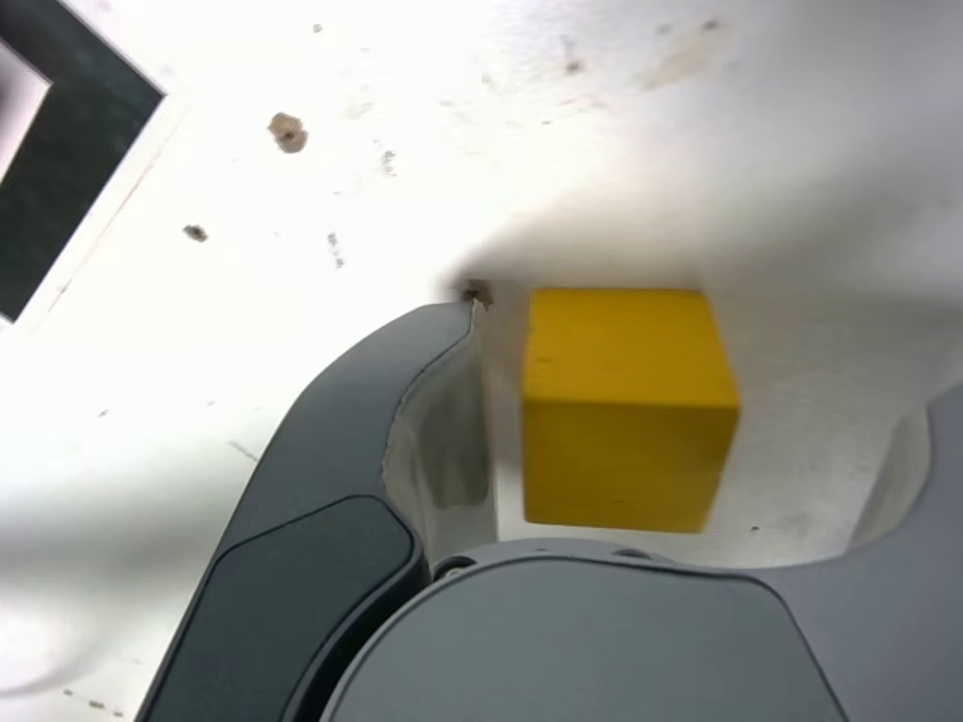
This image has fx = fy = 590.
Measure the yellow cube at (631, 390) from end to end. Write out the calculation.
True size ~ 5.4 cm
Edges: (631, 289), (631, 528)
Size in the image = 528 - 289 = 239 px
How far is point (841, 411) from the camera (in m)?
0.15
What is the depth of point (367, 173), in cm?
12.9
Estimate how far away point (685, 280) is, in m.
0.14
